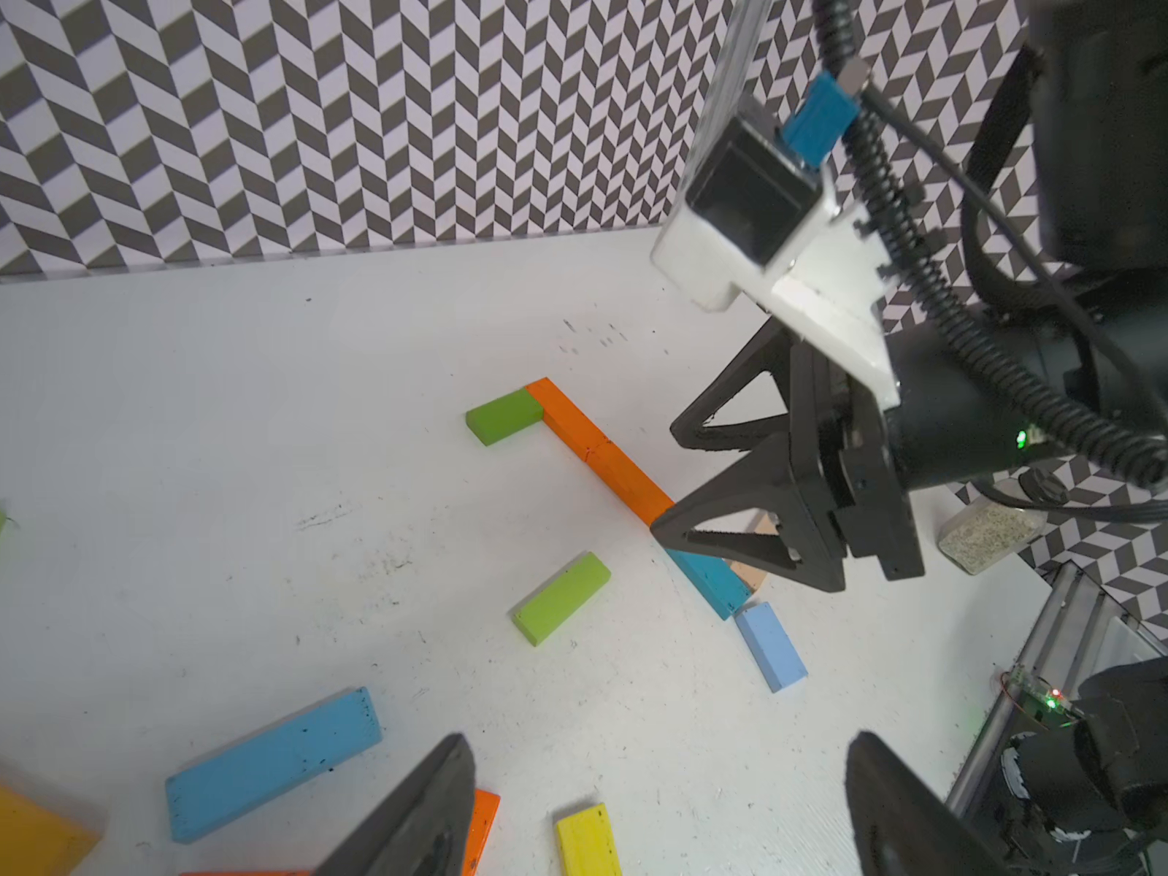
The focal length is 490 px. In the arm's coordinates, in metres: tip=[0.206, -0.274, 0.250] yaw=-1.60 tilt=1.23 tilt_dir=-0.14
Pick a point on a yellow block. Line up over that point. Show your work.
Yellow block: pixel (584, 831)
Going straight down, the gripper lands at: (505, 871)
Error right in the image ≈ 0.039 m
Error up in the image ≈ 0.017 m
Image right, in the arm's axes = (cos(yaw), sin(yaw)) = (cos(-1.60), sin(-1.60)) = (-0.029, -1.000)
Image up, in the arm's axes = (-sin(yaw), cos(yaw)) = (1.000, -0.029)
Move = error right · image right + error up · image up = 0.039 · (-0.029, -1.000) + 0.017 · (1.000, -0.029) = (0.016, -0.039) m
New position = tip + move = (0.206, -0.274) + (0.016, -0.039) = (0.222, -0.313) m
Distance to move = √(0.016² + (-0.039)²) = 0.042 m
Lined up before the move (within 0.02 m)? 0.042 ≥ 0.02, so no
